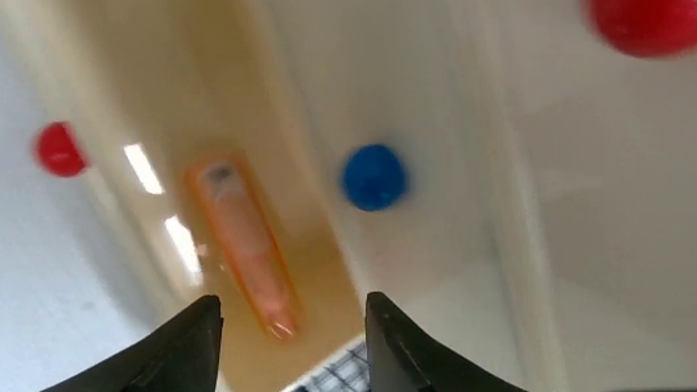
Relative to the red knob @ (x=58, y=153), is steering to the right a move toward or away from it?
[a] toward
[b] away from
b
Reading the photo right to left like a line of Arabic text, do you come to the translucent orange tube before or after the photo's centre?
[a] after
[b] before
a
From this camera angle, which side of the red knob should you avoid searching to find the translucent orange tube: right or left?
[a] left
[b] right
a
